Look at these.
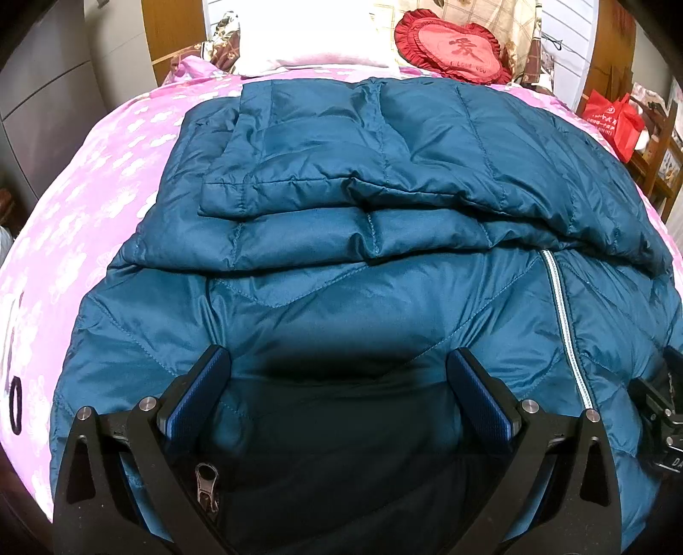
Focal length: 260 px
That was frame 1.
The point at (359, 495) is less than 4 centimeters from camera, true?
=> no
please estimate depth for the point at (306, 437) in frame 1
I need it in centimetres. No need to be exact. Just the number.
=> 8
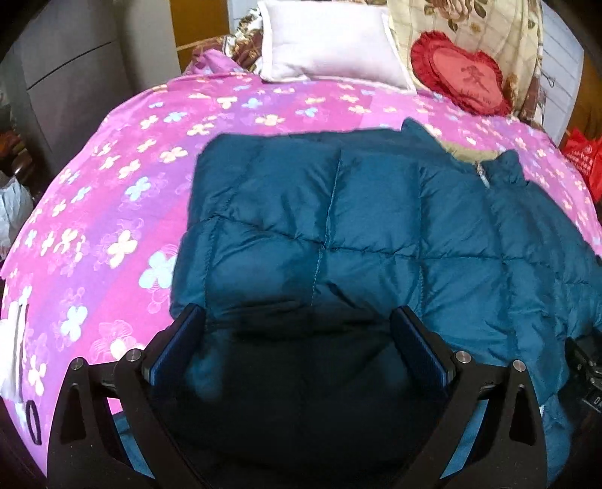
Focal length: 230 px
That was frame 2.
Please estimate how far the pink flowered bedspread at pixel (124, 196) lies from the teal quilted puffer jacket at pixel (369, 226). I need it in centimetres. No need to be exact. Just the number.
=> 26
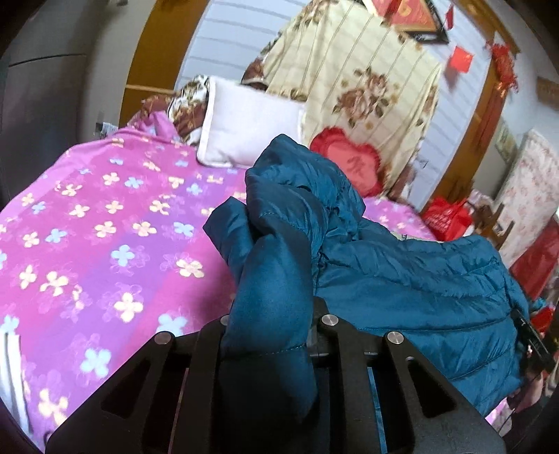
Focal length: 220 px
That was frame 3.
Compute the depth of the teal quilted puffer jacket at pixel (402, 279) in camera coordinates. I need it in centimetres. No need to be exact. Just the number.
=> 18
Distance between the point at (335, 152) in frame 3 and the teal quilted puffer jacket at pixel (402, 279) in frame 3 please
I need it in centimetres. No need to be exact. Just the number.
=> 89
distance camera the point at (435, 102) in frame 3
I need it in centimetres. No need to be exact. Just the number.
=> 75
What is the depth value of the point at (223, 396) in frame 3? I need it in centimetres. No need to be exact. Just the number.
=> 5
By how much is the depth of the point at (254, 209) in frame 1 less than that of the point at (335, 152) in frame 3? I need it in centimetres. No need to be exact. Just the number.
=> 84
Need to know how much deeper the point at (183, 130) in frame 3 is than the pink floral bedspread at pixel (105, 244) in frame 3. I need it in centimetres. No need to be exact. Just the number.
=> 43
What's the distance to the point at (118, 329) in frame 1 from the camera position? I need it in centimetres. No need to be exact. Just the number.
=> 9
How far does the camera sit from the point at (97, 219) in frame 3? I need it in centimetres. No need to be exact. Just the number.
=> 28
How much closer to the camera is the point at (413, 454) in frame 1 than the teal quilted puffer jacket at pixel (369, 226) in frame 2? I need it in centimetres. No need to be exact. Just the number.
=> 5
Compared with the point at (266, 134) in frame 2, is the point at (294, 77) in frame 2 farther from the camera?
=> yes
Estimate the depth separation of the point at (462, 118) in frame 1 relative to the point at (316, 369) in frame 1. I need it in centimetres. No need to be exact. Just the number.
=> 3
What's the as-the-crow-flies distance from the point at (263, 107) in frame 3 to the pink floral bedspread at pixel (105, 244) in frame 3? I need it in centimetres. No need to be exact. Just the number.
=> 68
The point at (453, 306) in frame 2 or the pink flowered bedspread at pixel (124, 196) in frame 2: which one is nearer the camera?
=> point at (453, 306) in frame 2
